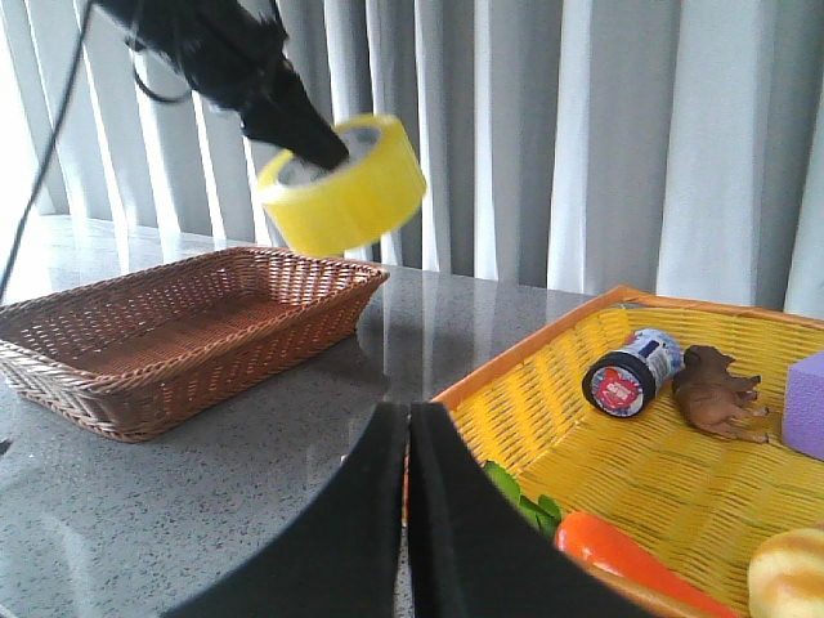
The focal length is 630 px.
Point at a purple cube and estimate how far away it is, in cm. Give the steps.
Position in the image: (802, 431)
Opposite edges: (803, 359), (803, 452)
Size in the image = 452 − 359 = 93 px
Actual size ≈ 6.4 cm
Depth = focal length × actual size ÷ size in the image = 630 × 6.4 ÷ 93 = 43.4 cm
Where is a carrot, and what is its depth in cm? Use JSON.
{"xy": [585, 537], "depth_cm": 29.1}
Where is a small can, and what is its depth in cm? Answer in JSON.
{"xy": [627, 376], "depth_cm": 47.0}
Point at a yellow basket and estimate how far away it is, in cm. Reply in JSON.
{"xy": [699, 496], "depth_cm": 40.1}
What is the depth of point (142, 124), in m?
1.23
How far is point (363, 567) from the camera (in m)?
0.06
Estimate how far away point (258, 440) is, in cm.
49.1
